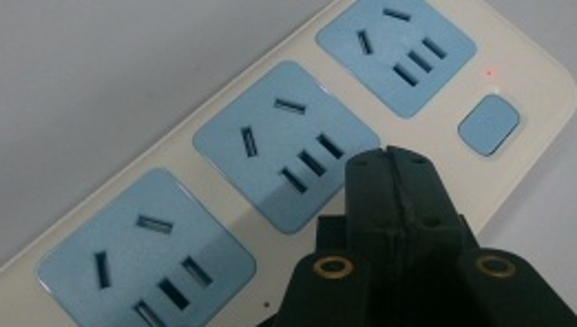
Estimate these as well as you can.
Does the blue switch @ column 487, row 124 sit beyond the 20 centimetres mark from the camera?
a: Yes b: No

b

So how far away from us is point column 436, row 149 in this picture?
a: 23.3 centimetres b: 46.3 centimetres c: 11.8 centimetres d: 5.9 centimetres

c

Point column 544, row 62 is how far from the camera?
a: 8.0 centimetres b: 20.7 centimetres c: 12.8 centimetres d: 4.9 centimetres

c

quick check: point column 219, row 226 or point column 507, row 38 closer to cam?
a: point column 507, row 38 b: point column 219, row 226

b

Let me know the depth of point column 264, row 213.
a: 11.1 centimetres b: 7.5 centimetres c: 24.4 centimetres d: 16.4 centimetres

a

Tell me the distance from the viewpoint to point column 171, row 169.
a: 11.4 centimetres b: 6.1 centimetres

a

